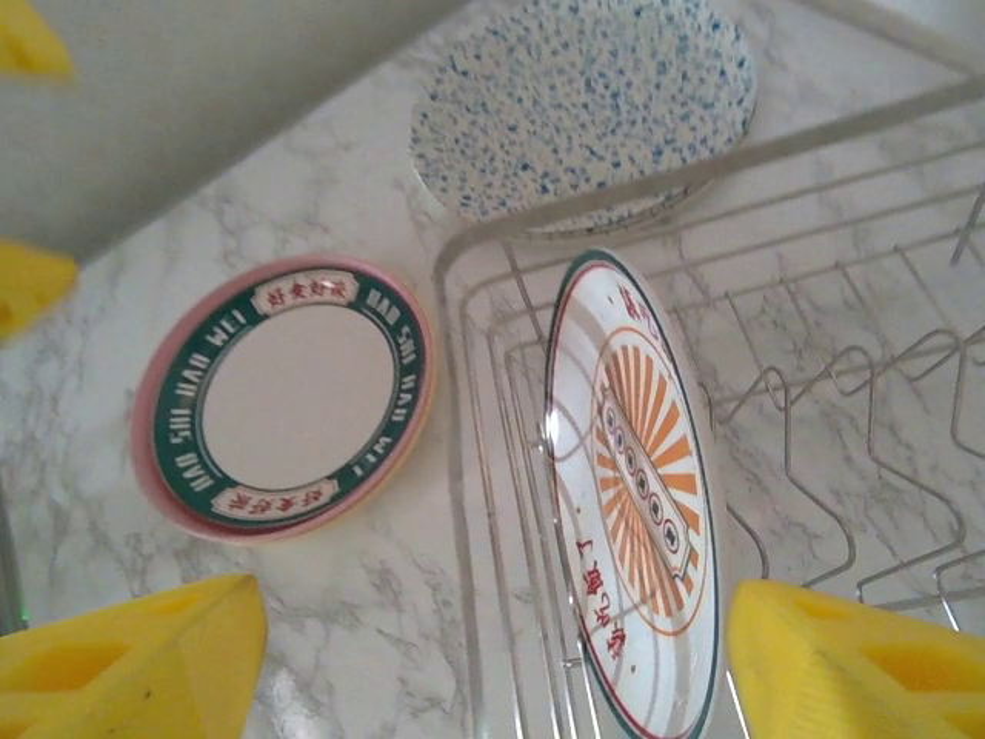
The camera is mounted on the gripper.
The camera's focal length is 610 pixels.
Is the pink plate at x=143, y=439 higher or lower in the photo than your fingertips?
higher

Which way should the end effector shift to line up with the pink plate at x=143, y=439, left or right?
left

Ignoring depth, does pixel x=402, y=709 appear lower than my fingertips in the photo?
yes

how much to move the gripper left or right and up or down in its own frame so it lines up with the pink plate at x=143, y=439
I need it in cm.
22.2 to the left / 12.2 down

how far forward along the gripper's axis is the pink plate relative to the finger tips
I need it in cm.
25.4

